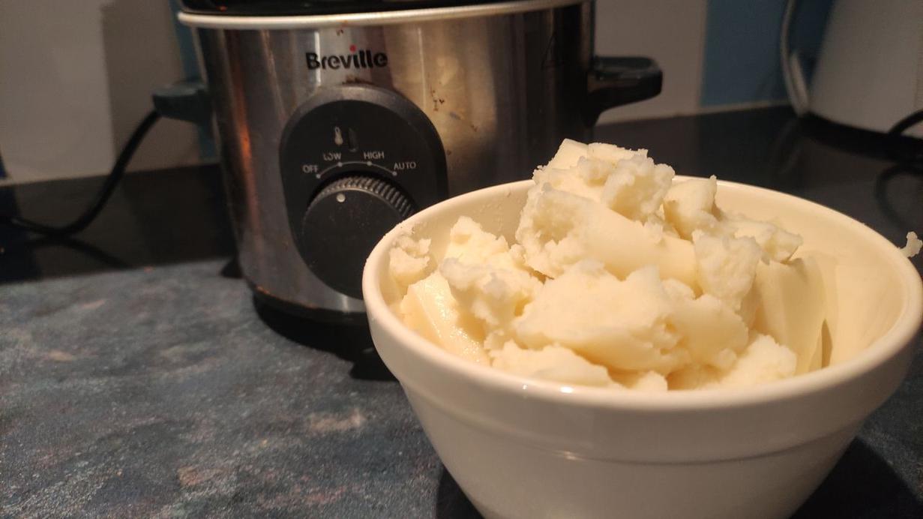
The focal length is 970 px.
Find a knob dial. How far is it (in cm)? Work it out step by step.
Location: (350, 227)
Edges: (318, 276), (382, 179)
Apparent size = √((382 − 318)² + (276 − 179)²) = 116 px
True size ≈ 5.1 cm
Depth = focal length × true size ÷ apparent size = 970 × 5.1 ÷ 116 = 42.6 cm
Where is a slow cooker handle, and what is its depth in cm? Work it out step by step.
Location: (620, 83)
Edges: (587, 98), (659, 67)
Apparent size = √((659 − 587)² + (98 − 67)²) = 78 px
True size ≈ 3.9 cm
Depth = focal length × true size ÷ apparent size = 970 × 3.9 ÷ 78 = 48.5 cm
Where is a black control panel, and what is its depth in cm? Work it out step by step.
Location: (355, 176)
Edges: (320, 278), (387, 90)
Apparent size = √((387 − 320)² + (278 − 90)²) = 200 px
True size ≈ 8.9 cm
Depth = focal length × true size ÷ apparent size = 970 × 8.9 ÷ 200 = 43.2 cm
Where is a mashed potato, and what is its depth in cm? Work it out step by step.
Location: (619, 284)
Edges: (391, 266), (822, 295)
Apparent size = √((822 − 391)² + (295 − 266)²) = 432 px
True size ≈ 14.3 cm
Depth = focal length × true size ÷ apparent size = 970 × 14.3 ÷ 432 = 32.1 cm
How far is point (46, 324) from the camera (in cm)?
52.2
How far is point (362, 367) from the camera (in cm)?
46.5
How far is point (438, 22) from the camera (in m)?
0.419
